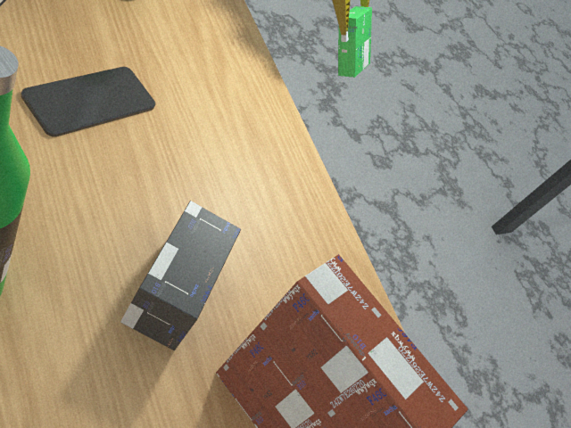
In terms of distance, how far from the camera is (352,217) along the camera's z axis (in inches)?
76.76

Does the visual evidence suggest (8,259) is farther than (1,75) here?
Yes

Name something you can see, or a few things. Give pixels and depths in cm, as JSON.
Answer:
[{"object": "box", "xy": [355, 43], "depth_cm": 100.5}]

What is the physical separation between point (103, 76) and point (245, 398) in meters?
0.454

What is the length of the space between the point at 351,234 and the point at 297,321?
0.345 meters

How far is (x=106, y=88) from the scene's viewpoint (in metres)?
0.868

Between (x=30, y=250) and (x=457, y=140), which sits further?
(x=457, y=140)

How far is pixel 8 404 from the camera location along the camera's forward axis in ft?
2.014

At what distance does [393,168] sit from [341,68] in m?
1.151

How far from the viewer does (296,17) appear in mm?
2397

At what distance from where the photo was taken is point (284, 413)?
65.8 cm

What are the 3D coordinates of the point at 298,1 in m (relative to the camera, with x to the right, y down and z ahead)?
(0.047, -0.771, 2.459)

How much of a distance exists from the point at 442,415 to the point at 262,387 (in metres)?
0.187

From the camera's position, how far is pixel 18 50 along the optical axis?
85.3cm

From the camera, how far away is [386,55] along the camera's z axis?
2504mm

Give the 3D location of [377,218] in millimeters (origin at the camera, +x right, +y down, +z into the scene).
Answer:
(271, 12, 1992)

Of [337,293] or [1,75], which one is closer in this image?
[1,75]

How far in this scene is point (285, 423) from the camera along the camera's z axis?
66.3cm
